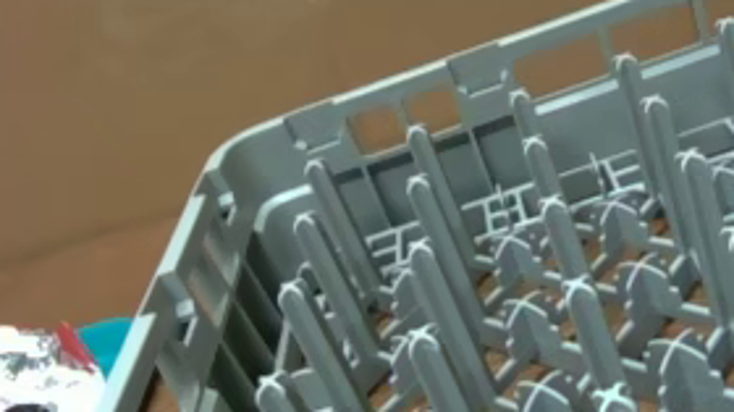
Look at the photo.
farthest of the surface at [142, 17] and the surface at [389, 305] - the surface at [142, 17]
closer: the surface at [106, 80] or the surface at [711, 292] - the surface at [711, 292]
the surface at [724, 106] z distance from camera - 43 cm
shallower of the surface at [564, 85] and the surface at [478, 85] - the surface at [478, 85]
